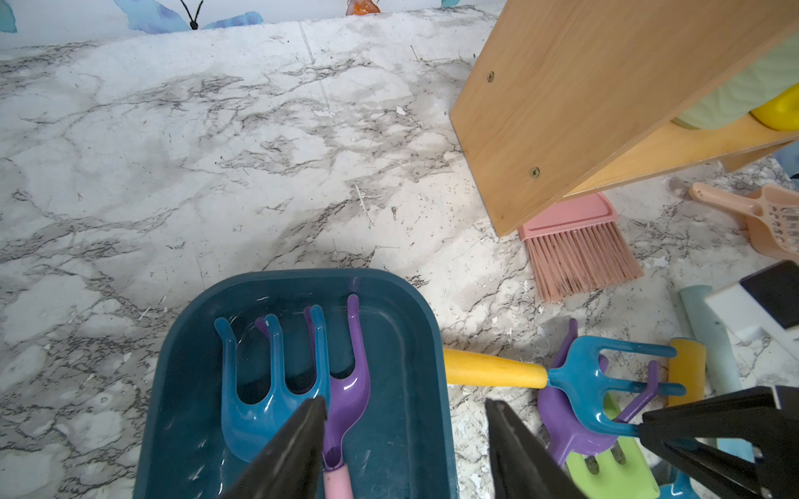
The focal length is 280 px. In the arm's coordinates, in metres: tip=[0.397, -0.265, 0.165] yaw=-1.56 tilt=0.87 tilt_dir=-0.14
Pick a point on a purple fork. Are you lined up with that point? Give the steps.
Purple fork: at (350, 379)
Where the gripper would land, going straight down: (374, 391)
Gap right in the picture ≈ -0.019 m
Gap up in the picture ≈ 0.008 m
Picture right, in the arm's axes = (cos(yaw), sin(yaw)) = (cos(-1.56), sin(-1.56)) = (0.011, -1.000)
Picture up, in the arm's axes = (-sin(yaw), cos(yaw)) = (1.000, 0.011)
Move = gap right × picture right + gap up × picture up = -0.019 × (0.011, -1.000) + 0.008 × (1.000, 0.011) = (0.008, 0.019) m
New position = tip + move = (0.397, -0.265) + (0.008, 0.019) = (0.405, -0.246) m
Distance to move = √(0.008² + 0.019²) = 0.021 m
Lined up (within 0.02 m)? 0.021 ≥ 0.02, so no
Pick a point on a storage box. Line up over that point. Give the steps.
Storage box: at (406, 354)
Where the gripper would land, going straight down: (374, 391)
Gap right in the picture ≈ 0.025 m
Gap up in the picture ≈ 0.026 m
Picture right, in the arm's axes = (cos(yaw), sin(yaw)) = (cos(-1.56), sin(-1.56)) = (0.011, -1.000)
Picture up, in the arm's axes = (-sin(yaw), cos(yaw)) = (1.000, 0.011)
Move = gap right × picture right + gap up × picture up = 0.025 × (0.011, -1.000) + 0.026 × (1.000, 0.011) = (0.026, -0.025) m
New position = tip + move = (0.397, -0.265) + (0.026, -0.025) = (0.423, -0.290) m
Distance to move = √(0.026² + (-0.025)²) = 0.036 m
Lined up before moving (within 0.02 m)? 0.036 ≥ 0.02, so no
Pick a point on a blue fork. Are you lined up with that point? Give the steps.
Blue fork: at (257, 423)
Where the gripper would land, going straight down: (374, 391)
Gap right in the picture ≈ -0.076 m
Gap up in the picture ≈ -0.015 m
Picture right, in the arm's axes = (cos(yaw), sin(yaw)) = (cos(-1.56), sin(-1.56)) = (0.011, -1.000)
Picture up, in the arm's axes = (-sin(yaw), cos(yaw)) = (1.000, 0.011)
Move = gap right × picture right + gap up × picture up = -0.076 × (0.011, -1.000) + (-0.015) × (1.000, 0.011) = (-0.016, 0.076) m
New position = tip + move = (0.397, -0.265) + (-0.016, 0.076) = (0.381, -0.189) m
Distance to move = √((-0.016)² + 0.076²) = 0.078 m
Lined up (within 0.02 m)? 0.078 ≥ 0.02, so no
